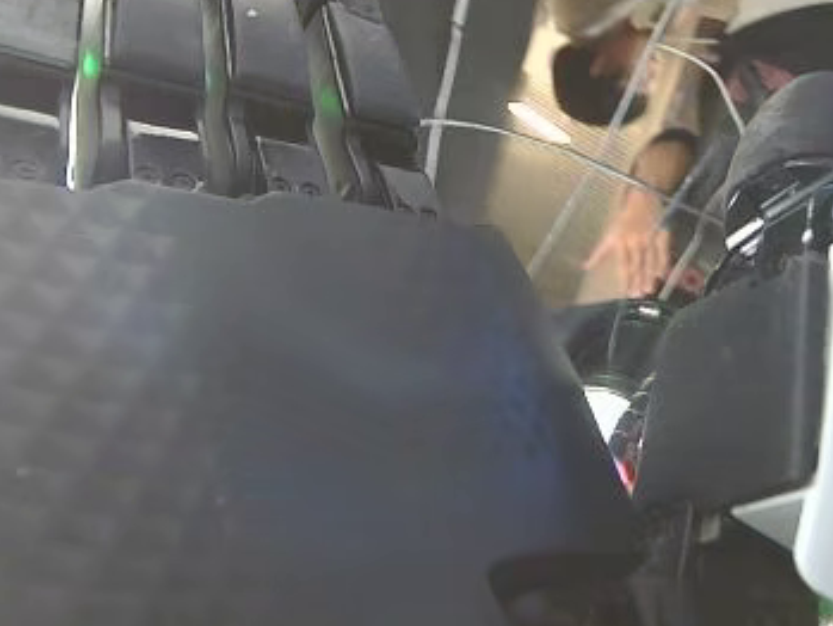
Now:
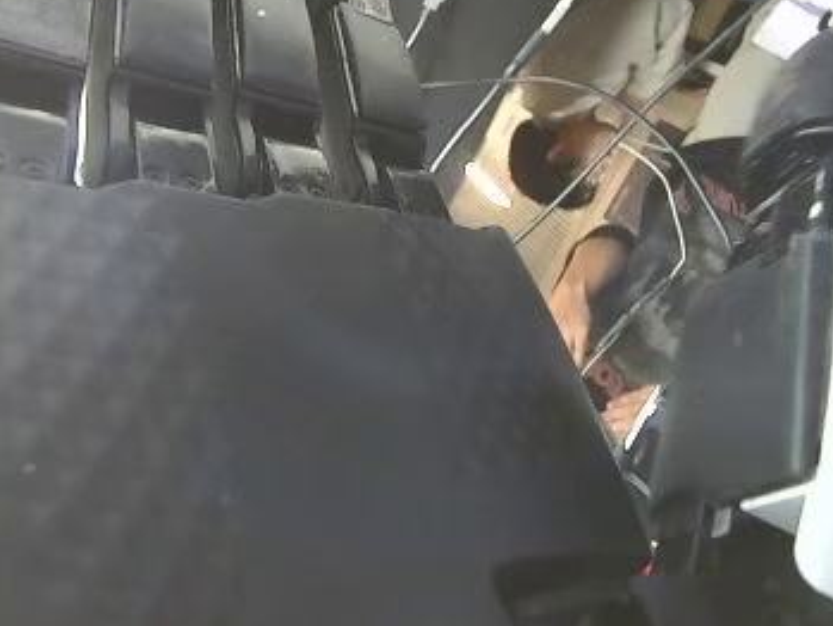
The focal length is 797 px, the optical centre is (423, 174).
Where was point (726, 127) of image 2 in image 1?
[769, 6]
